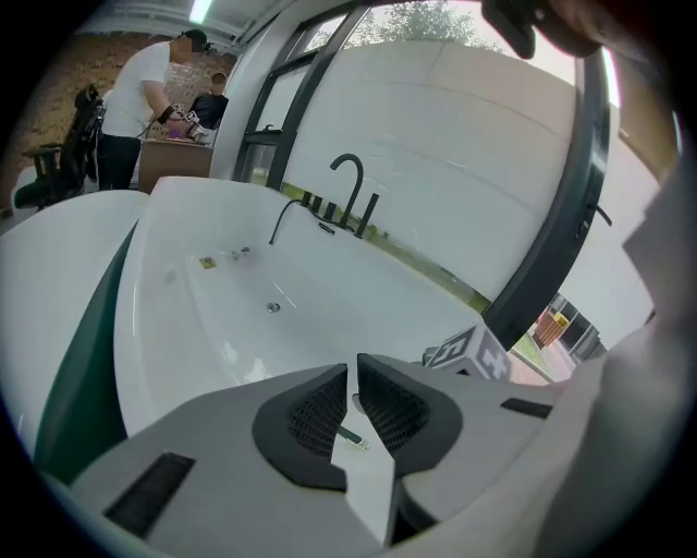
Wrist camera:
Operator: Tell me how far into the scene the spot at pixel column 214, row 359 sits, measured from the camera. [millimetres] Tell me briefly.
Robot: Roughly 442 millimeters.
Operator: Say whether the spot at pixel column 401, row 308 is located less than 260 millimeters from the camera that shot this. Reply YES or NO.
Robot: NO
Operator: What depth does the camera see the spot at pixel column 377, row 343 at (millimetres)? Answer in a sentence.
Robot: The depth is 651 millimeters.
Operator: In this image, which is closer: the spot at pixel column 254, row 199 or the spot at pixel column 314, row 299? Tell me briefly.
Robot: Closer: the spot at pixel column 314, row 299
